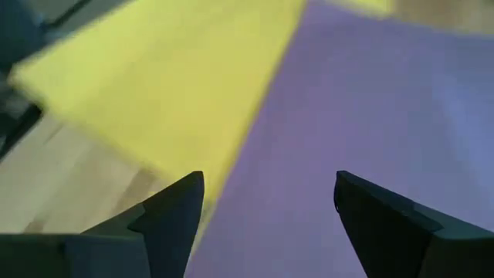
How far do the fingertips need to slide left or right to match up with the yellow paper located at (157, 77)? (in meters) That's 0.087 meters left.
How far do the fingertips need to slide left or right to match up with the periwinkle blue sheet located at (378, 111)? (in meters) That's 0.089 meters right.
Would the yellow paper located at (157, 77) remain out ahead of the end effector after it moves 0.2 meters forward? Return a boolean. False
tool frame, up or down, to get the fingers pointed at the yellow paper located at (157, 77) Move the gripper up.
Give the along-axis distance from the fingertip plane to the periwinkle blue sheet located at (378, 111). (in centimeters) 9.0 centimeters or so.
